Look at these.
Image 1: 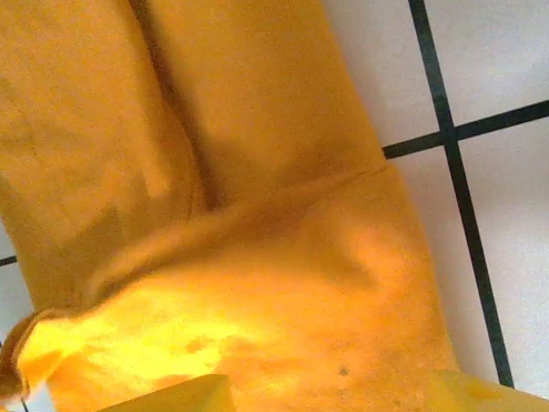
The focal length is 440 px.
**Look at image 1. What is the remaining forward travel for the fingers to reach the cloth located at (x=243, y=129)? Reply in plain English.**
Approx. 2.9 inches.

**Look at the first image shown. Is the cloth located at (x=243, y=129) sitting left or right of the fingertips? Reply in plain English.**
I'm going with left.

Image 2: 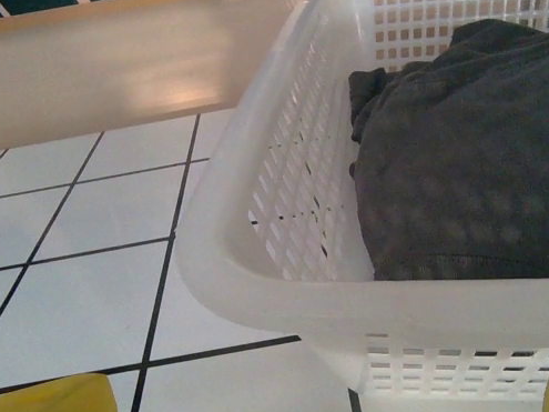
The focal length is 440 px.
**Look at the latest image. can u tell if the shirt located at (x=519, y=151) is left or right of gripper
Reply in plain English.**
right

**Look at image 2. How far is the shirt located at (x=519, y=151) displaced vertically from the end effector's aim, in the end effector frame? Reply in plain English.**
0.6 inches up.

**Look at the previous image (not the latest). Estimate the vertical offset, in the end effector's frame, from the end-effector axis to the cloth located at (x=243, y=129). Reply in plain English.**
I'd say 1.5 inches up.

